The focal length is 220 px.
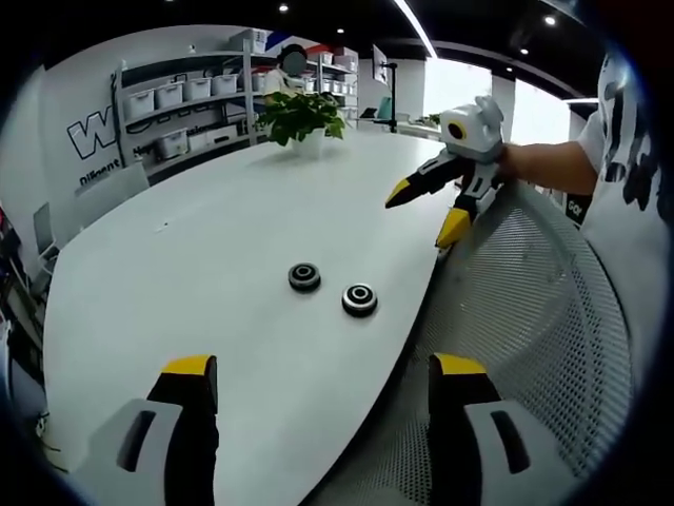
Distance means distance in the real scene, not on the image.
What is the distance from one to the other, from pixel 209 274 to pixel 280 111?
2.383ft

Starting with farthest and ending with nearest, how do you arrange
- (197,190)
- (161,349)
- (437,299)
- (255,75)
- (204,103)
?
(255,75)
(204,103)
(197,190)
(437,299)
(161,349)

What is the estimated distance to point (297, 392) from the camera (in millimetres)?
190

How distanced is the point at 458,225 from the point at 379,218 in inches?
9.87

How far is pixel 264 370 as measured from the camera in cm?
20.7

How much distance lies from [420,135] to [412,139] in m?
1.678

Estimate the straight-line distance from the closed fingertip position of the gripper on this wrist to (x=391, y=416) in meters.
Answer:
0.128

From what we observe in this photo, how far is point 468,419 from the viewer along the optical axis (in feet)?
0.166

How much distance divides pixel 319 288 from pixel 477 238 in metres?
0.243

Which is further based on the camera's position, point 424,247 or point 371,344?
point 424,247

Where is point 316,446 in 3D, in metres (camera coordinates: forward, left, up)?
(0.147, 0.016, -0.170)

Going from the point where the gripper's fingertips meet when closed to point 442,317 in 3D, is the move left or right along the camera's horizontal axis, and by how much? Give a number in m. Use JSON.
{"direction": "right", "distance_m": 0.133}

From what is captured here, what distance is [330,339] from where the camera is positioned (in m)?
0.239

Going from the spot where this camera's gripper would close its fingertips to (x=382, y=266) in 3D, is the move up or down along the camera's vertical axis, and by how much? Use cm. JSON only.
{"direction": "up", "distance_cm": 4.5}

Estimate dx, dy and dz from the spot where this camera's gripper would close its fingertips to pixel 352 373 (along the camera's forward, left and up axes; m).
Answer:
(0.092, -0.015, -0.061)

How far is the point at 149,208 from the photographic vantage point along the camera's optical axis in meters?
0.562

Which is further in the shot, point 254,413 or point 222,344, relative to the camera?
point 222,344

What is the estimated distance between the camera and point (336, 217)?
1.487ft

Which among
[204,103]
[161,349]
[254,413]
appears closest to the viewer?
[254,413]

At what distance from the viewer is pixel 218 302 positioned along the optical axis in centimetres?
27.6

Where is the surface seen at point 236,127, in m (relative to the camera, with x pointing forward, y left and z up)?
(2.225, 1.212, 1.608)

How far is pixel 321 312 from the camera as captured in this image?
0.269 meters

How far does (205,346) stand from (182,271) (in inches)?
6.67

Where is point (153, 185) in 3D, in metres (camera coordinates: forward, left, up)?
(1.765, 2.005, 0.800)

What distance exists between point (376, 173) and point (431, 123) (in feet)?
12.130

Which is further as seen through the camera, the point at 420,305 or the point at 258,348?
the point at 420,305

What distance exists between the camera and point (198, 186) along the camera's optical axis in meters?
0.675
